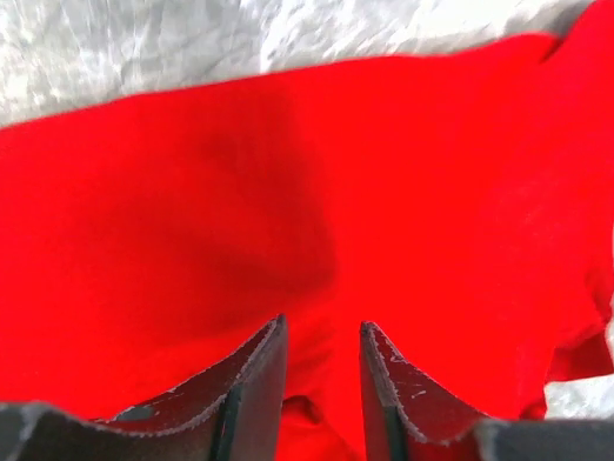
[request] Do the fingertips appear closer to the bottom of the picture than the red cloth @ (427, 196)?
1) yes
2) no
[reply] 1) yes
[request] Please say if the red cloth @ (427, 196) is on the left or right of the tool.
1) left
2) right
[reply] 2) right
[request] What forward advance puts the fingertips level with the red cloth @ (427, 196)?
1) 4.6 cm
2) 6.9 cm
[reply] 2) 6.9 cm
